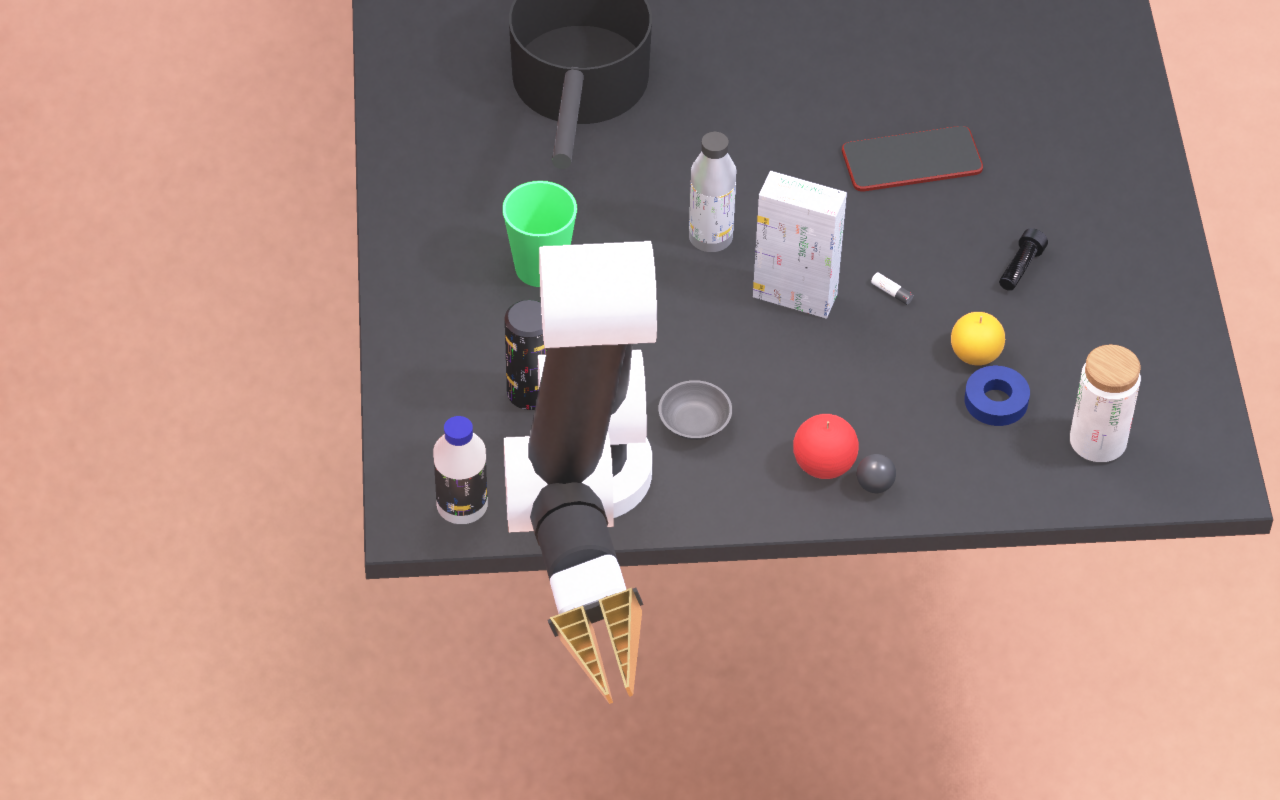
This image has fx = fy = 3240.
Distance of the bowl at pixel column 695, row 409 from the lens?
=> 3.59 meters
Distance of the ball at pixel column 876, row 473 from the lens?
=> 3.49 meters
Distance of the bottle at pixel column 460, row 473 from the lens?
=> 3.42 meters
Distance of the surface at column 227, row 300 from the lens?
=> 4.76 meters
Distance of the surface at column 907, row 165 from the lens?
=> 3.82 meters
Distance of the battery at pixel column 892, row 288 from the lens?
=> 3.69 meters
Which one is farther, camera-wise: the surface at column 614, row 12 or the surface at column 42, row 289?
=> the surface at column 42, row 289
